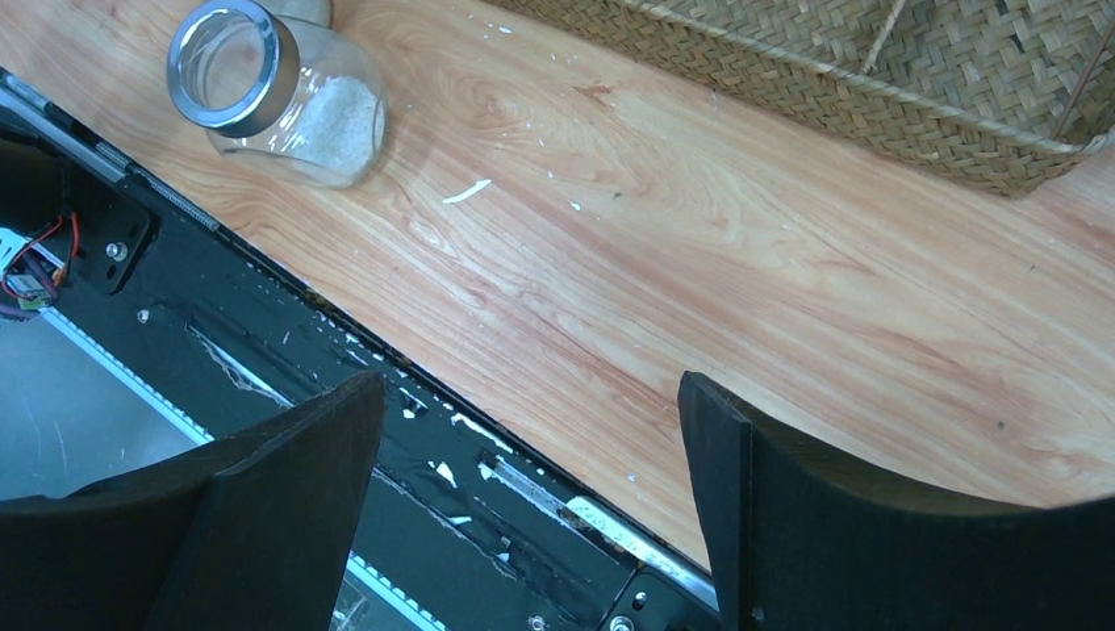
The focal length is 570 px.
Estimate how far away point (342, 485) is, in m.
0.120
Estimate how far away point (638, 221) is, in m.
0.334
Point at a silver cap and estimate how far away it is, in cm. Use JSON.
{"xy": [238, 121], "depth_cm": 27.9}
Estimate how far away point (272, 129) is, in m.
0.293
